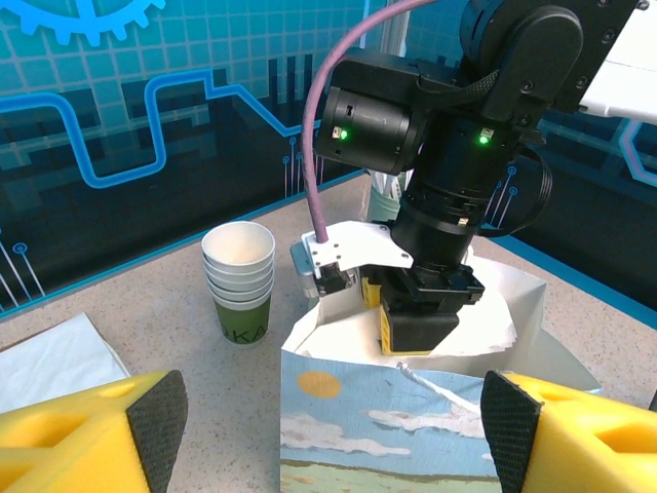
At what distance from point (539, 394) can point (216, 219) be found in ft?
2.611

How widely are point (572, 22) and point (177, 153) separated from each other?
0.633 meters

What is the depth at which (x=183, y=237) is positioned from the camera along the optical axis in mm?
786

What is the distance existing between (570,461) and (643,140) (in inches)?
30.40

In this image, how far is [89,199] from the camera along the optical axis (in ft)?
2.048

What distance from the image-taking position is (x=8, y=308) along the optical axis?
61.5 cm

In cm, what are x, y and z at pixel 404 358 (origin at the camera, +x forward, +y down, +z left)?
(29.9, 8.5, -5.7)

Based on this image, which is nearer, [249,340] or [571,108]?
[571,108]

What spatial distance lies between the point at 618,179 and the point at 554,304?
0.242 meters

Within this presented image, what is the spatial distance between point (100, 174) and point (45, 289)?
211 mm

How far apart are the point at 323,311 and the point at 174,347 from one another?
0.352 m

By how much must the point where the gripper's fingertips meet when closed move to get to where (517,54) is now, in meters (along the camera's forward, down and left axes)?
(0.100, -0.127, -0.091)

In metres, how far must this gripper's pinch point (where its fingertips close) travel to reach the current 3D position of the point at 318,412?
0.212

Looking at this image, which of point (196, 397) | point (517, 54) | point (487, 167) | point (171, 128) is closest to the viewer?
point (517, 54)

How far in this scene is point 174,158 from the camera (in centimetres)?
69.2

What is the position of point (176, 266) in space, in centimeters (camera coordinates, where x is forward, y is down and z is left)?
(70.4, 3.6, 26.9)

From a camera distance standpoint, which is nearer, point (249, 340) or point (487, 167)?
point (487, 167)

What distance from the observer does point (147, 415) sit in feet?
0.249

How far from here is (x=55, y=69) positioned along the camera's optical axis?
0.516 meters

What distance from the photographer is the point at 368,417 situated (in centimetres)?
28.0

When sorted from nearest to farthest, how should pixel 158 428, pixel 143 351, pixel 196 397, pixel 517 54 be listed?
pixel 158 428, pixel 517 54, pixel 196 397, pixel 143 351

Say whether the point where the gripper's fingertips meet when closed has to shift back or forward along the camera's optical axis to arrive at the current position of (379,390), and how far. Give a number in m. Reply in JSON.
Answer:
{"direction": "forward", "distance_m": 0.166}

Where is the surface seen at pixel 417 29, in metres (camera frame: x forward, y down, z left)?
(0.850, -0.464, -0.190)

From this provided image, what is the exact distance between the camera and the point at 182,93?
2.120 feet

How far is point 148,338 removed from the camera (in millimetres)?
579

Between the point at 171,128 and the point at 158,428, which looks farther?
the point at 171,128

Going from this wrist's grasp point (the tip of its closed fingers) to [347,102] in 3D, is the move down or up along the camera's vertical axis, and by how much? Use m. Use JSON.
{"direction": "up", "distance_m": 0.119}
